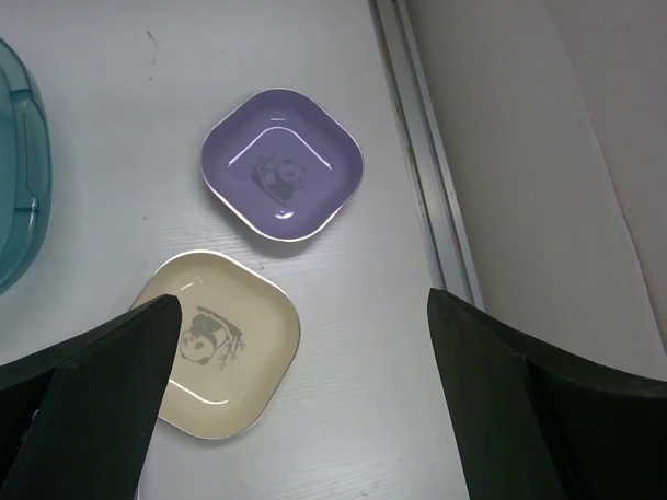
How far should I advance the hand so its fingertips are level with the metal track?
roughly 329 mm
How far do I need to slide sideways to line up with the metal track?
right: 128 mm
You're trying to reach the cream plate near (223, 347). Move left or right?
left
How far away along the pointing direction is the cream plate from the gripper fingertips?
roughly 107 mm
